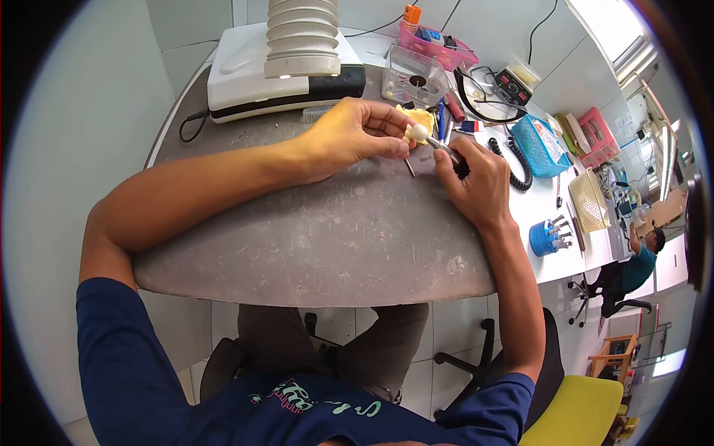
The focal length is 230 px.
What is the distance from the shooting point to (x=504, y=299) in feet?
0.817

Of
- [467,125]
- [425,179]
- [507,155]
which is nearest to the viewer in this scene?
[425,179]

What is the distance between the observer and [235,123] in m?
0.238

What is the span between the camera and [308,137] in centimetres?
18.7

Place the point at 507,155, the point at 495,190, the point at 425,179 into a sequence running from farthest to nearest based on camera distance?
the point at 507,155 → the point at 425,179 → the point at 495,190

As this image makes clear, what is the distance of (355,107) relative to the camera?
20.2 cm

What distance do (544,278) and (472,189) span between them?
0.250 meters

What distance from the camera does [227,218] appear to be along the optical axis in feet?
0.686

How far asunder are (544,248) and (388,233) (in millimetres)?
283

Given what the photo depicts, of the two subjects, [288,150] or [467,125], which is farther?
[467,125]

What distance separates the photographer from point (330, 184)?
9.68 inches

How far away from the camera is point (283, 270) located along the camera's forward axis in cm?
20.9

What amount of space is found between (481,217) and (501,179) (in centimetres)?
5.3

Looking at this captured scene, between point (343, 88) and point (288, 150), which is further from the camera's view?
point (343, 88)

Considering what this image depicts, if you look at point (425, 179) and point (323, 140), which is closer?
point (323, 140)

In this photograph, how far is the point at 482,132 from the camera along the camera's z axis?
0.353 metres

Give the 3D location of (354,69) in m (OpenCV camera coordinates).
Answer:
(0.000, -0.199, 0.228)

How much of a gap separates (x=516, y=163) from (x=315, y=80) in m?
0.397

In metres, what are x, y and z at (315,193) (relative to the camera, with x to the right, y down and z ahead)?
(-0.041, -0.041, 0.238)

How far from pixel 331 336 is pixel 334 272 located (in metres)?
0.802

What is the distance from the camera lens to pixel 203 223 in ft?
0.658

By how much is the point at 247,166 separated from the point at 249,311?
0.403 m

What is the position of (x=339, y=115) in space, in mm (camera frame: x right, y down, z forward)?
(-13, -111, 197)
